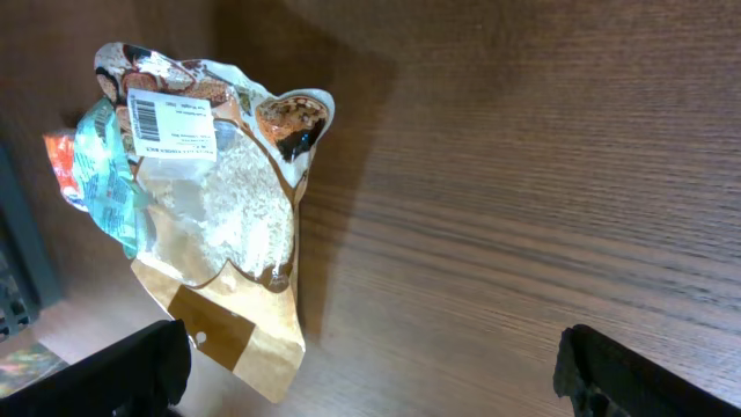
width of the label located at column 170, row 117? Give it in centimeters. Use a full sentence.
From the image, the width of the label located at column 170, row 117 is estimated at 4.8 cm.
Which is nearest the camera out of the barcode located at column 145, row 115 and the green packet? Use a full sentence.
Measured from the camera, the closer of the barcode located at column 145, row 115 and the green packet is the barcode.
